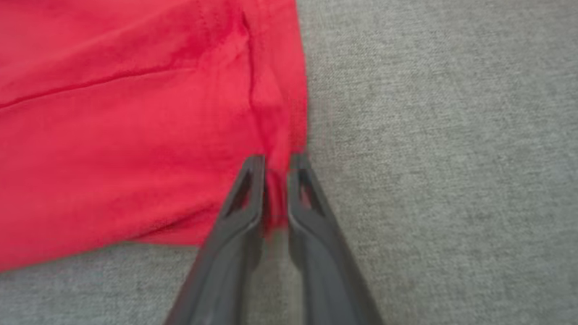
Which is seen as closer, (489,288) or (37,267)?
(489,288)

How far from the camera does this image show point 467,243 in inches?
3.92

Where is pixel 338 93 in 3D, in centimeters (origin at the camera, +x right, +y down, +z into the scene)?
(1.8, -2.5, 12.9)

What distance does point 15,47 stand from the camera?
6.31 inches

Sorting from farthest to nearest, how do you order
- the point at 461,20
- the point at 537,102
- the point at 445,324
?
the point at 461,20
the point at 537,102
the point at 445,324

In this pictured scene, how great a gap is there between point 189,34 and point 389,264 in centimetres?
11.3

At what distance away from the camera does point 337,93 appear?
0.129 m

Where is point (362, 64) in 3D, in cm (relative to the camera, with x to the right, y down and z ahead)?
(2.8, -3.7, 13.4)

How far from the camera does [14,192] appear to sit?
125 millimetres

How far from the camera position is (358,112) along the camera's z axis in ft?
0.407

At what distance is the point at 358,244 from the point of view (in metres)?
0.103

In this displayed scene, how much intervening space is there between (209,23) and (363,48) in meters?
0.063

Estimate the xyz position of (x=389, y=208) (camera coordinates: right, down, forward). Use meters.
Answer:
(0.030, 0.014, 0.107)

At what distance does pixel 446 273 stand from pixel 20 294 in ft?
0.419

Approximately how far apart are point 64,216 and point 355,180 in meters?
0.098

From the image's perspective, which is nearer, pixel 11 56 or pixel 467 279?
pixel 467 279

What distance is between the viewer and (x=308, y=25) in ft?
0.489

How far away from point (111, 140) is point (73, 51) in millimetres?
44

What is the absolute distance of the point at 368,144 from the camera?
0.386 ft

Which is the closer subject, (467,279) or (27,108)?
(467,279)

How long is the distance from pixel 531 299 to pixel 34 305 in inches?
5.60

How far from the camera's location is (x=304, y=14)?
0.502 ft

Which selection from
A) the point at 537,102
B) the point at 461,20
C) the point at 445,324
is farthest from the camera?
the point at 461,20
